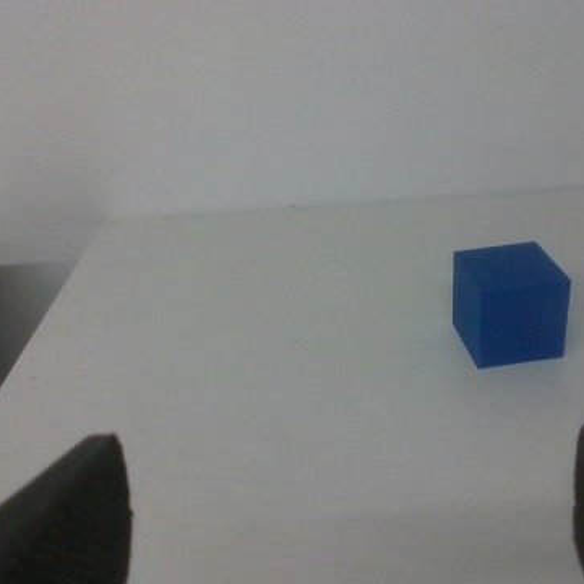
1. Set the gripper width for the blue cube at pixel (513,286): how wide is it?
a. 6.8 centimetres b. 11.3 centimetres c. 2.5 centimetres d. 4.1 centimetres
a
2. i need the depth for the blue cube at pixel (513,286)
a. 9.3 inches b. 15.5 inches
b
